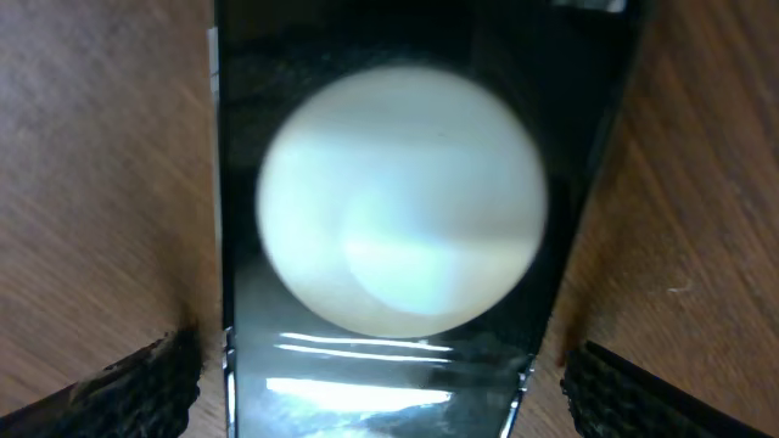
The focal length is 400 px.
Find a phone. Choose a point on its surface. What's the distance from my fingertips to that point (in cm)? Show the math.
Where the fingertips would meet: pixel (386, 359), depth ≈ 9.5 cm
Phone: pixel (323, 381), depth ≈ 9.4 cm
Forward = object depth − fingertip depth = 9.4 − 9.5 = -0.1 cm
Right of the fingertips ≈ -1.5 cm
Down from the fingertips ≈ 0.5 cm
Distance = √(forward² + right² + down²) = √((-0.1)² + (-1.5)² + 0.5²) = 1.6 cm
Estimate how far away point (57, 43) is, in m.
0.073
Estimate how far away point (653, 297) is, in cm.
9.7
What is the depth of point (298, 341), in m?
0.090
